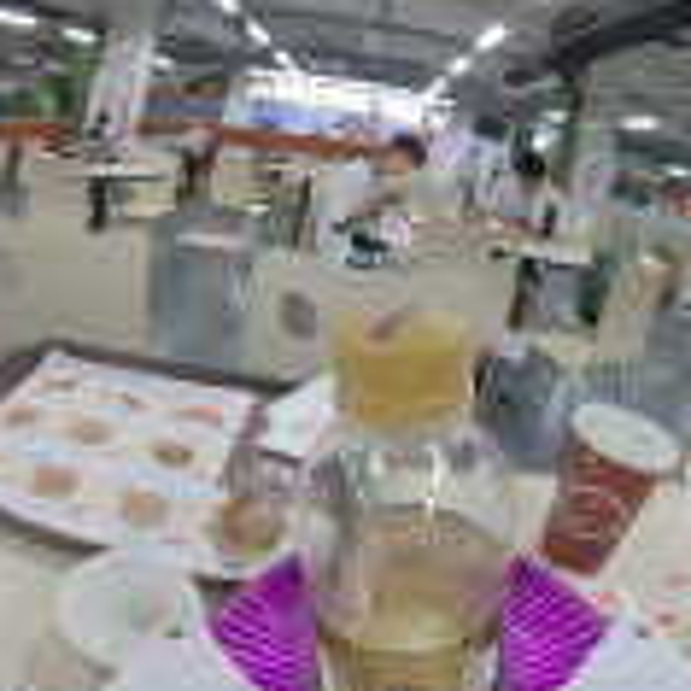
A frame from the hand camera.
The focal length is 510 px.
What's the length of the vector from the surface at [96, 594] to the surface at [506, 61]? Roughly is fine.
~813 centimetres.
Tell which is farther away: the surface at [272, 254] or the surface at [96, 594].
The surface at [272, 254].
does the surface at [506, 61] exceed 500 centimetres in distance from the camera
Yes.
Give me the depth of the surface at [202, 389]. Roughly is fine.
~53 centimetres.
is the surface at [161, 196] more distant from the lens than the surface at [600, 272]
Yes.
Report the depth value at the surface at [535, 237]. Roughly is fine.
~243 centimetres.
